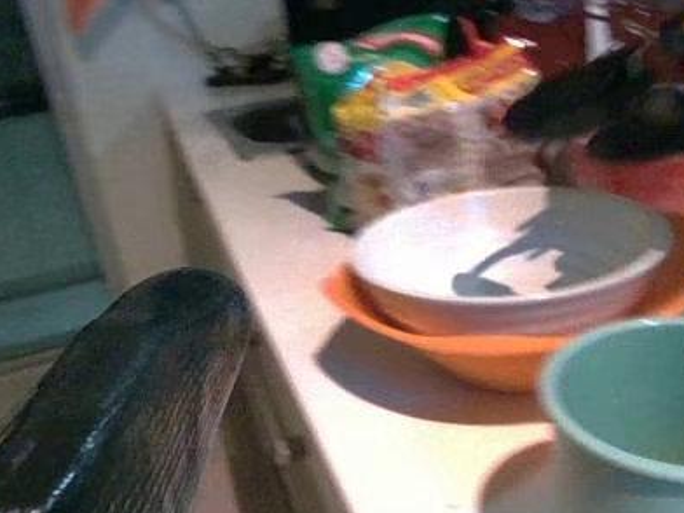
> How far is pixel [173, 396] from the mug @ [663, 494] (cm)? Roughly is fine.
The distance is about 15 cm.
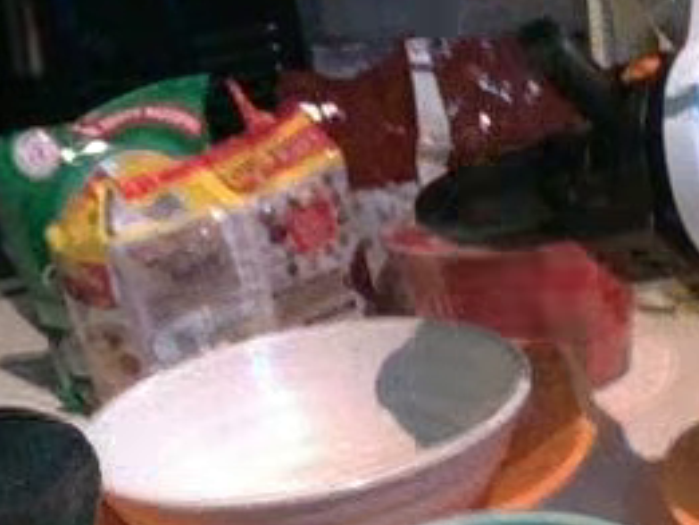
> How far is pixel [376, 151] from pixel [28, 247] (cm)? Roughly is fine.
The distance is about 20 cm.
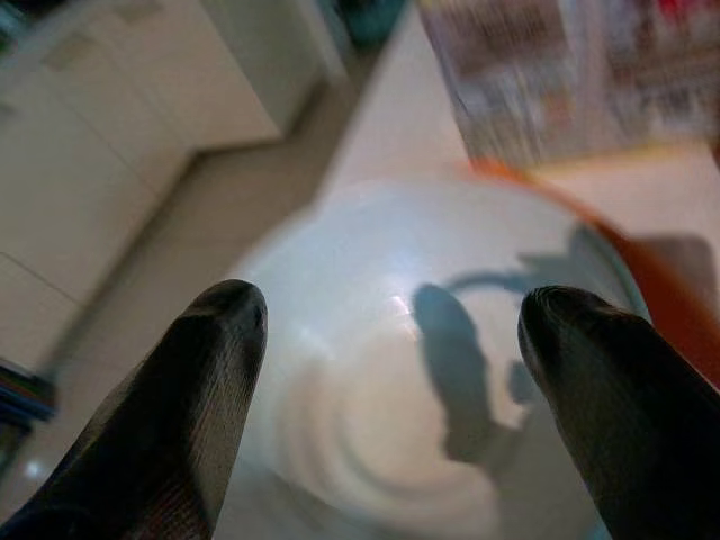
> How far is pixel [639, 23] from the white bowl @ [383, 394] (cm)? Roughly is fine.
The distance is about 19 cm.
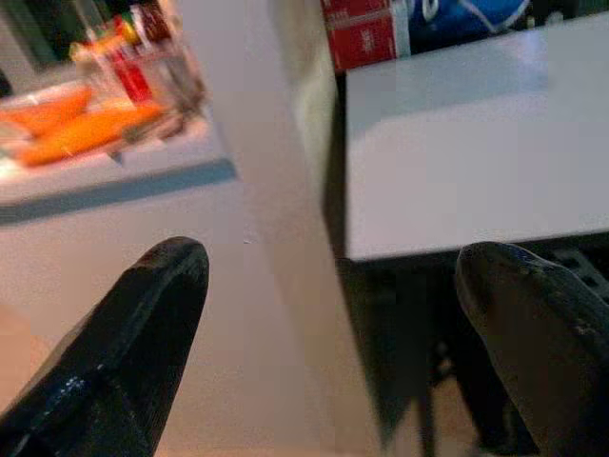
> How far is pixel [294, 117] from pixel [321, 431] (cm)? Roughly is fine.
The distance is about 72 cm.
